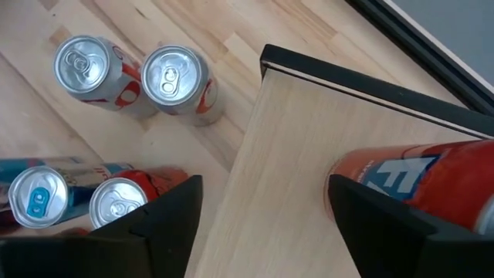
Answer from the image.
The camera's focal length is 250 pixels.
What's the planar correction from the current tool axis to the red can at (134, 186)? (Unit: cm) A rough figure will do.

Shift 11 centimetres left and 6 centimetres down.

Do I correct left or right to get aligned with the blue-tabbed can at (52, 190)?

Left.

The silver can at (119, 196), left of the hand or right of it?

Left, no doubt.

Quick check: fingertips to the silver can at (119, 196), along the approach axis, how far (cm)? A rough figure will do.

About 9 centimetres along the axis.

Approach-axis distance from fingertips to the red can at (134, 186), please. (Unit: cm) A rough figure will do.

Close to 9 centimetres.

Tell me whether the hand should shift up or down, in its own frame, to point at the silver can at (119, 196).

Move the gripper down.

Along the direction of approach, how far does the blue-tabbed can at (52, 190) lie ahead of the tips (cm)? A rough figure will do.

8 centimetres ahead.

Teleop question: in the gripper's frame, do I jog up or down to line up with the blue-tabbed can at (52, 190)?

Move down.

